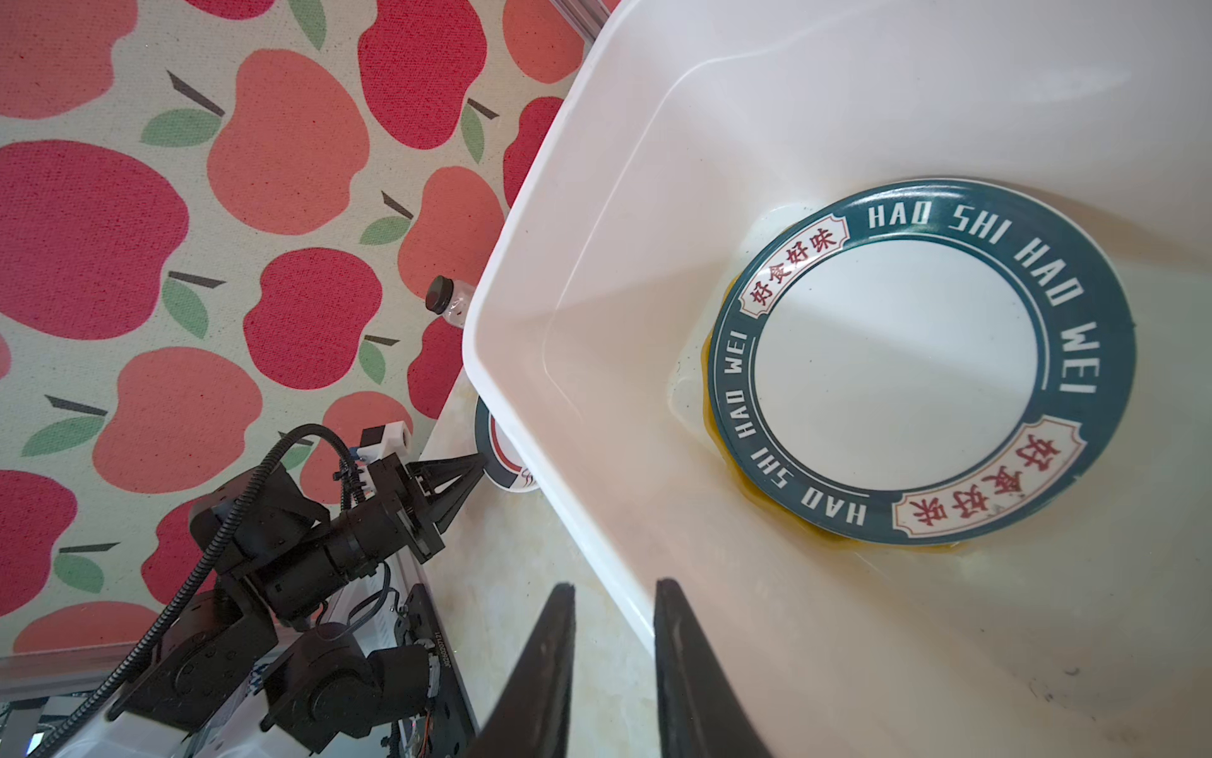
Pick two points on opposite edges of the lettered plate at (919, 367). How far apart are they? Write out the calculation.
Real size: about 17.0 cm
Edges: (868, 191), (975, 536)
Apparent size = sqrt((975 - 868)^2 + (536 - 191)^2) = 361 px
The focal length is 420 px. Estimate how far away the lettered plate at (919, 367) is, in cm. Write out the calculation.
Depth = focal length * real size / apparent size = 420 * 17.0 / 361 = 19.8 cm
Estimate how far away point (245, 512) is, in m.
0.311
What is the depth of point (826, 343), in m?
0.250
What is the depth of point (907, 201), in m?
0.225
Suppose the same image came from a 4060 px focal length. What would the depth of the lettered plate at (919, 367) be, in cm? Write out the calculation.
Depth = focal length * real size / apparent size = 4060 * 17.0 / 361 = 191.2 cm
